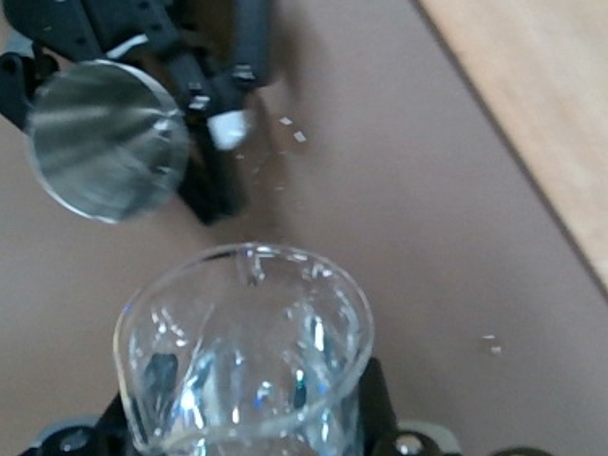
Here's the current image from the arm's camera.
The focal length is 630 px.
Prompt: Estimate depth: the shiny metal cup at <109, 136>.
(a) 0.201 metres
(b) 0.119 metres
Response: a

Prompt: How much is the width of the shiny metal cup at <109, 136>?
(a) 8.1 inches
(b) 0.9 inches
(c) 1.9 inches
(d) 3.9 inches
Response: c

